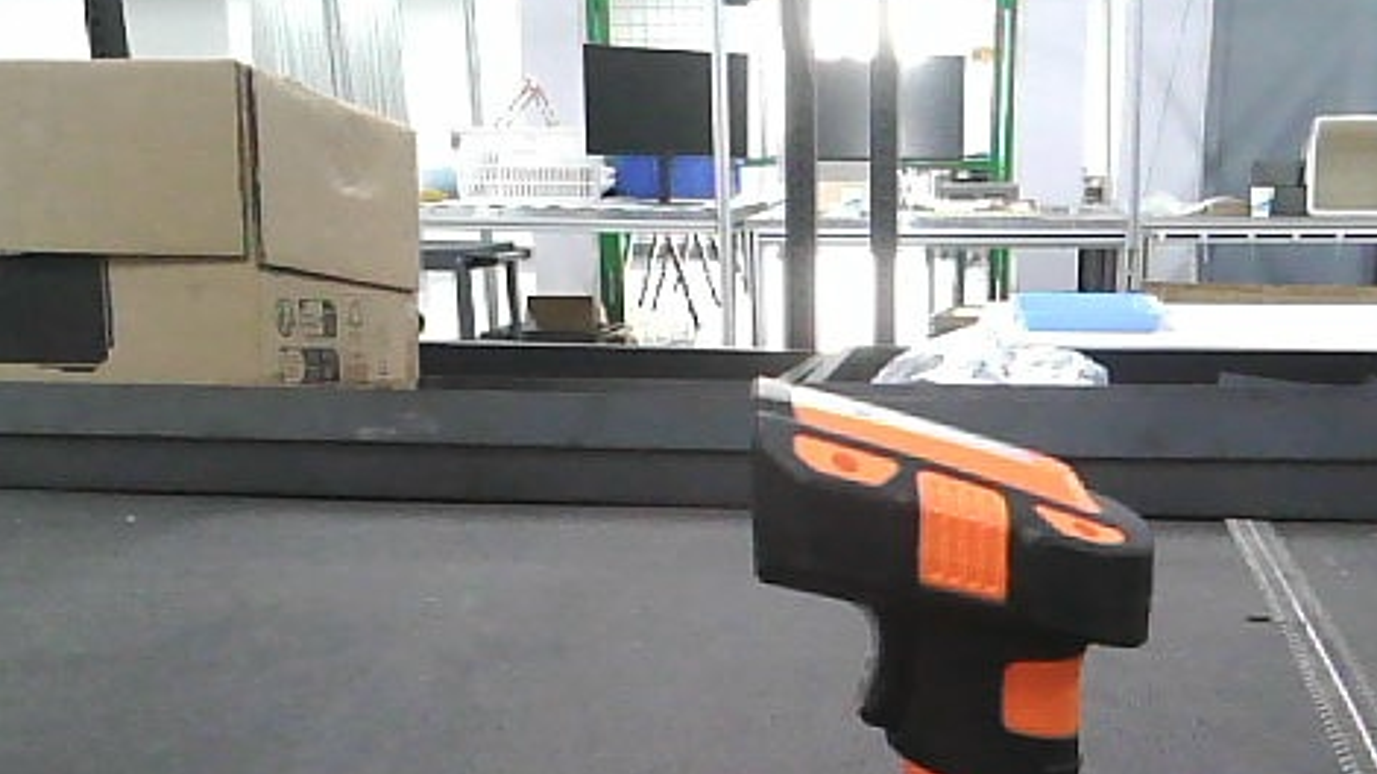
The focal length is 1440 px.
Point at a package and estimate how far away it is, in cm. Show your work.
Pixel: (162, 218)
Endpoints: (184, 63), (184, 379)
Span in the image = 379 - 63 = 316 px
True span ~ 21.5 cm
Distance = focal length * true span / span in the image = 1440 * 21.5 / 316 = 98.0 cm
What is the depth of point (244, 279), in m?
1.019
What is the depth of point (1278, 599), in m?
0.782
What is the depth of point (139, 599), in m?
0.806
